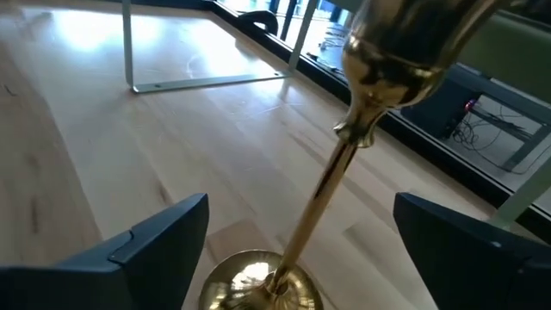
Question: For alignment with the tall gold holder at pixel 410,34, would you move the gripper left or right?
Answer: right

